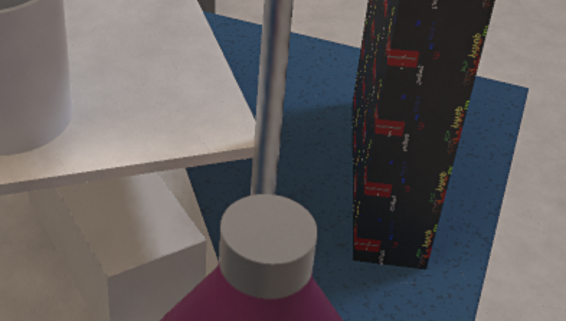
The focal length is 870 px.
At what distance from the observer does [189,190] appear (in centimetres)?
72.5

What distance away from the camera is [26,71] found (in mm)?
437

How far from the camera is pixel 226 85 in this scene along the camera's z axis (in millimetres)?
529

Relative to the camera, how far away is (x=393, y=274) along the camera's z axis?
0.687 m

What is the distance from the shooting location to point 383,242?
2.222 ft

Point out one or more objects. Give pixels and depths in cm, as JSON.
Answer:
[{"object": "box", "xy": [124, 251], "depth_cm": 56.3}]

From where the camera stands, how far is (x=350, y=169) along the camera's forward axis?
2.540ft

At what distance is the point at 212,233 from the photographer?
2.301ft

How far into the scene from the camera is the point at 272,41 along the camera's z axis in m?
0.436
